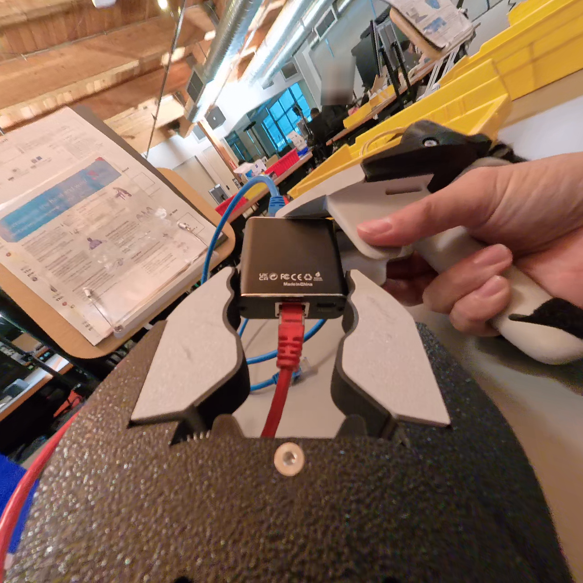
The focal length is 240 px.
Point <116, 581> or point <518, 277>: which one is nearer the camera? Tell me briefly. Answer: Going with point <116, 581>.
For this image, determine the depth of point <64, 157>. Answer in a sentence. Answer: It's about 46.6 centimeters away.
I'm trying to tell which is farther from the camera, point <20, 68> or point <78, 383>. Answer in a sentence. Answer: Point <20, 68> lies farther out.
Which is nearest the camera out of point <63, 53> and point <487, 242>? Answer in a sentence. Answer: Point <487, 242> is closer to the camera.
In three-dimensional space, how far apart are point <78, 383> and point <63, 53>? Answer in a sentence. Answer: I'd say 436.9 centimeters.
